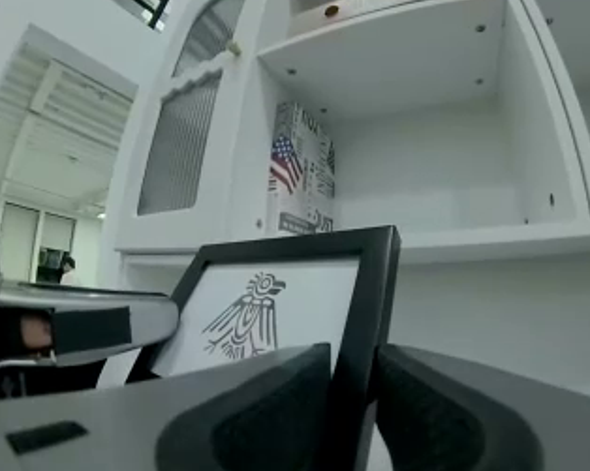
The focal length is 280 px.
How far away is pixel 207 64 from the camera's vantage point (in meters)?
0.47

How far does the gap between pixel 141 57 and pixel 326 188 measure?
6.343 feet

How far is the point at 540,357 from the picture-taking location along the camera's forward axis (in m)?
0.36

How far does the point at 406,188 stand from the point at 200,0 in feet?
2.28

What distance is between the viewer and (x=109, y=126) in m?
2.66

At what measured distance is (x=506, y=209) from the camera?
0.40 meters

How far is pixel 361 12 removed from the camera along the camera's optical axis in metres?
0.33

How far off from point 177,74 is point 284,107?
0.890 ft

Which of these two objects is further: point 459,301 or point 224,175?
point 459,301

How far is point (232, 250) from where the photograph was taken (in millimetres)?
174

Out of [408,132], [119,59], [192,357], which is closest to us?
[192,357]

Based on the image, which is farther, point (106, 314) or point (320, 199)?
point (320, 199)

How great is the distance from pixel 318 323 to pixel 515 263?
0.47m

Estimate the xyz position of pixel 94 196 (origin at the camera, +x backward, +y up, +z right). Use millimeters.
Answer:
(-4699, 622, -3577)

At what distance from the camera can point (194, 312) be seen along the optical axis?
0.562ft

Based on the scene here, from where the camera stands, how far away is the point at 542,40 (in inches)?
7.77

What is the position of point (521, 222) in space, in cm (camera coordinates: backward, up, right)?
(-36.5, 1.5, 35.9)

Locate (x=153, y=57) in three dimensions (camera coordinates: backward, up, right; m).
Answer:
(-1.684, 1.172, -1.014)

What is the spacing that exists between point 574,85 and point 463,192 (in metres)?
0.33

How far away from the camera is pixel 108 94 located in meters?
2.14

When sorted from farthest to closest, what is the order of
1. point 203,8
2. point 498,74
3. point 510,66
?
1. point 203,8
2. point 498,74
3. point 510,66

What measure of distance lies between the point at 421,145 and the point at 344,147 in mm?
166

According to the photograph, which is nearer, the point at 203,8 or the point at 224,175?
the point at 224,175
